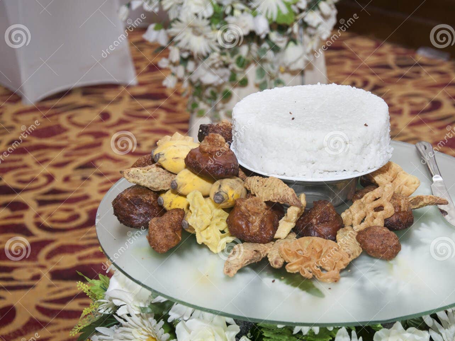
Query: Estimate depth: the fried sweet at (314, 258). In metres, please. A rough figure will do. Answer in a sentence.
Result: It's roughly 1.2 meters from the lens.
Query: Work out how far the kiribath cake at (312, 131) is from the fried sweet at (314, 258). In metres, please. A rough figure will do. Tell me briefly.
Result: Roughly 0.2 meters in a straight line.
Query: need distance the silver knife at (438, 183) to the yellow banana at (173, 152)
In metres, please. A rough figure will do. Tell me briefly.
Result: Roughly 0.4 meters in a straight line.
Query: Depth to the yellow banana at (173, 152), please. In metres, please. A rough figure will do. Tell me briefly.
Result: Somewhere near 1.3 meters.
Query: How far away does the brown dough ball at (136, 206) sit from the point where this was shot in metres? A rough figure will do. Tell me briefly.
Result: About 1.3 meters.
